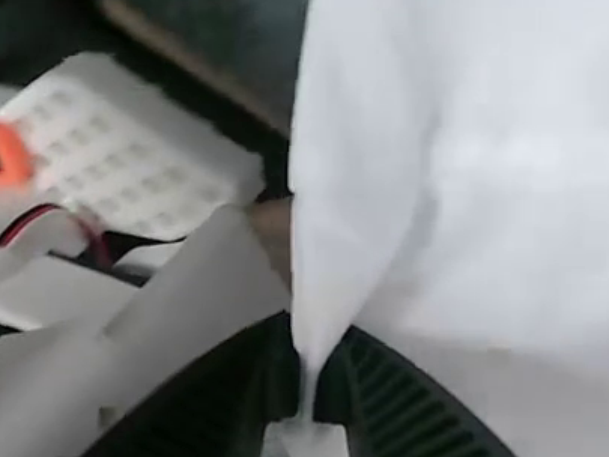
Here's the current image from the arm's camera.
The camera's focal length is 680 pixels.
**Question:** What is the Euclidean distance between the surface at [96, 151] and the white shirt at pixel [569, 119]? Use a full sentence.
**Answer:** Going straight from the surface at [96, 151] to the white shirt at pixel [569, 119] covers 11.3 cm.

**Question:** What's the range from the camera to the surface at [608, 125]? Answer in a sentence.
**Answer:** The distance from the camera to the surface at [608, 125] comes out to 12.7 cm.

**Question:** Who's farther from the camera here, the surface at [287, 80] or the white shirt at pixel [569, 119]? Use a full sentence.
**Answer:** Of the surface at [287, 80] and the white shirt at pixel [569, 119], the one farther from the camera is the surface at [287, 80].

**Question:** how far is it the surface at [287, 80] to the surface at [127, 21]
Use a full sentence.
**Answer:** Measured in 3D, the distance from the surface at [287, 80] to the surface at [127, 21] is 4.4 cm.

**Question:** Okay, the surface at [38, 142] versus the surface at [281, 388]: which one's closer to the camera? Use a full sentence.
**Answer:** Of the two, the surface at [38, 142] and the surface at [281, 388], the one nearest the camera is the surface at [281, 388].

